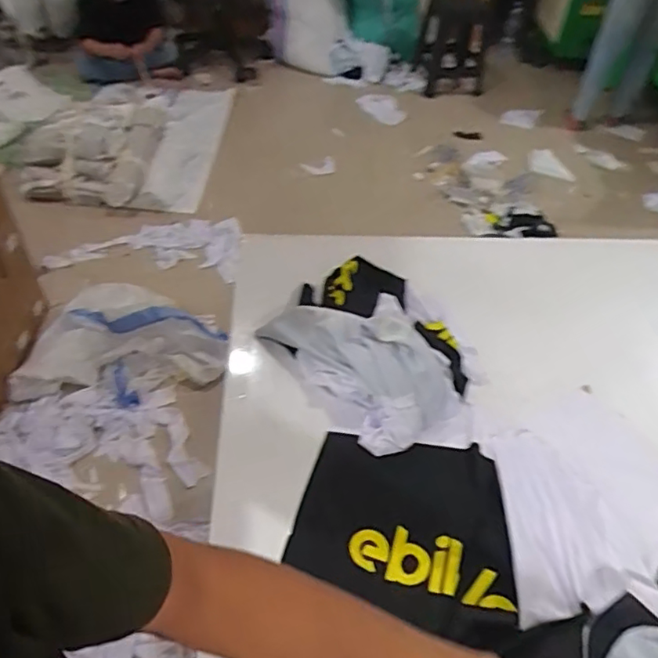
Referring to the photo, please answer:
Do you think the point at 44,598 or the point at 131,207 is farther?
the point at 131,207

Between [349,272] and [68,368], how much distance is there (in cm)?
130.8

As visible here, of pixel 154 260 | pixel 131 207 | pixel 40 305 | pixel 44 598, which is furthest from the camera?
pixel 131 207

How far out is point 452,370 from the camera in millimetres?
844

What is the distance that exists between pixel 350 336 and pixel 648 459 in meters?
0.45

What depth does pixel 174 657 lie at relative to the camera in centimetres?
138.1

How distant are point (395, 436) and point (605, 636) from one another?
0.32m

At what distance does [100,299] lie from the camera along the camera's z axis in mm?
2314

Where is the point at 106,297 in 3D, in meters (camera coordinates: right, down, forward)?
(-0.846, -0.121, 2.242)

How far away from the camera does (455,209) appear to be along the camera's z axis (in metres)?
2.82

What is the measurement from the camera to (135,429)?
1.82 meters

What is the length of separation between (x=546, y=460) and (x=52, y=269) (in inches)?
87.28

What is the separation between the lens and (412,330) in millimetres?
879

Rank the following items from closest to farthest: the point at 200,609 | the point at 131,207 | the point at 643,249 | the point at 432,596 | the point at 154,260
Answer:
the point at 200,609, the point at 432,596, the point at 643,249, the point at 154,260, the point at 131,207

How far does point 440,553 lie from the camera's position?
705mm

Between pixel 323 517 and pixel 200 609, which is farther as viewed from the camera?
pixel 323 517

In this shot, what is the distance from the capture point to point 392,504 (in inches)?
29.51

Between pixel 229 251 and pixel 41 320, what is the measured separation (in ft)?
2.43

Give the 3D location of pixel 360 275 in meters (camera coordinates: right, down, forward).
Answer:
(0.053, -0.090, 0.983)

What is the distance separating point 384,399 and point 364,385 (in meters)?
0.04

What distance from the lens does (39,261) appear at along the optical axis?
2418 mm

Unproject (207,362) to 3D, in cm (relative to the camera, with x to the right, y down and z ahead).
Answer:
(-39.8, 10.9, 192.3)

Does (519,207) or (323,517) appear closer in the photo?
(323,517)
